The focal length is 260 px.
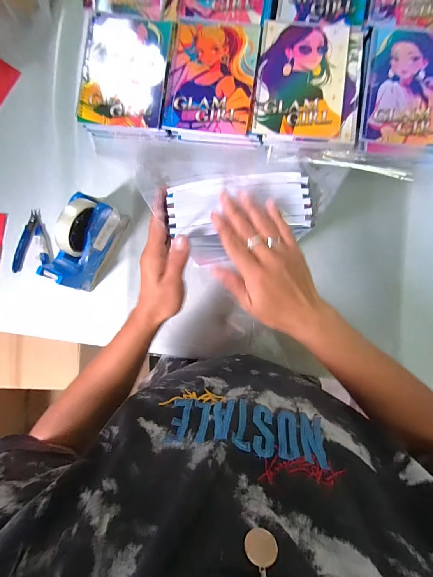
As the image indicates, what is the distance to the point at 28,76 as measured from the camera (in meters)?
0.521

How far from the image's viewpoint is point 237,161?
496 millimetres

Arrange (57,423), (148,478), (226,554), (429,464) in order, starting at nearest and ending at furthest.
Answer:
(226,554), (148,478), (429,464), (57,423)

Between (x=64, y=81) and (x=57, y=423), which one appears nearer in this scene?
(x=57, y=423)

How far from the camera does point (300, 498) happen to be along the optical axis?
0.574 feet

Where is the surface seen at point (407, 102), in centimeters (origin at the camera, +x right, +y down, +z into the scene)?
(31.5, -30.5, 43.6)

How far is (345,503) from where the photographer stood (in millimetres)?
171

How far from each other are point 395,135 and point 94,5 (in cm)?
58.3

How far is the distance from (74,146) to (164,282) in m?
0.408

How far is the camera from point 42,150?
51.3cm

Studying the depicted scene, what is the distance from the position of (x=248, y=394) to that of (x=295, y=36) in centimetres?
58.2

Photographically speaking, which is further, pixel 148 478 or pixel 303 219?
pixel 303 219

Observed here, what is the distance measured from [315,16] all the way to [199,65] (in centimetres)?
21.5

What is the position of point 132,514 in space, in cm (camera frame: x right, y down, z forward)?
(-5.0, 13.6, 15.9)

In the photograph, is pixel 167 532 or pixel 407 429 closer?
pixel 167 532

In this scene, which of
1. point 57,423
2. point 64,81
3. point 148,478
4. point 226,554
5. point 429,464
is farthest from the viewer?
point 64,81

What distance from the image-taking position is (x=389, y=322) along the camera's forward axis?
0.458 meters

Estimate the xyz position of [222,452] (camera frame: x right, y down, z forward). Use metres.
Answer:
(0.004, 0.118, 0.191)

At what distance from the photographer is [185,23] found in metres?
0.467

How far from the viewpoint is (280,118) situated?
0.449 meters

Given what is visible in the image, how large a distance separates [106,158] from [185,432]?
50.3 centimetres

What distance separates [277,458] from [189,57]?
0.601m

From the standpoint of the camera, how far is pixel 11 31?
490 mm
